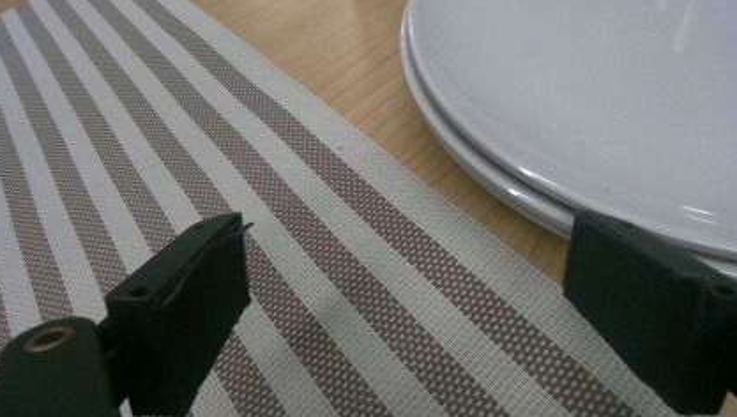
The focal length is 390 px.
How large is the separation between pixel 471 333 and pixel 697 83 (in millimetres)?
107

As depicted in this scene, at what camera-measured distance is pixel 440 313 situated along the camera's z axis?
11.5cm

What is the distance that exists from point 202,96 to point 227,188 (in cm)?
6.5

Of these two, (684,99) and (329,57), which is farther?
(329,57)

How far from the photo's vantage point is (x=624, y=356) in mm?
75

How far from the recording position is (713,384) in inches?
2.42

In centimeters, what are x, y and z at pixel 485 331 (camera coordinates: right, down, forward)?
(3.3, 3.5, 11.0)

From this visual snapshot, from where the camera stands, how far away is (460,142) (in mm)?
107

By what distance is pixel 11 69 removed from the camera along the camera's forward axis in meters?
0.25

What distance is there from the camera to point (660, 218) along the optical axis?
8.7 centimetres

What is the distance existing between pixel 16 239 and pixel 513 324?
0.20 meters

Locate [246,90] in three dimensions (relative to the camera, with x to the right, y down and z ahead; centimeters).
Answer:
(-6.0, -5.8, 18.7)

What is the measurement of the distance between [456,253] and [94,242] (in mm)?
145

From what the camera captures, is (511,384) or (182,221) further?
(182,221)

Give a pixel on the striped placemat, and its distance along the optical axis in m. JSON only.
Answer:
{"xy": [168, 147], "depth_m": 0.177}

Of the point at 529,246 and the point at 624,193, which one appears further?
the point at 529,246

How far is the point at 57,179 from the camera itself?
18.1 centimetres

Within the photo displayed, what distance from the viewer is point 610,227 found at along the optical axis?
0.258 feet
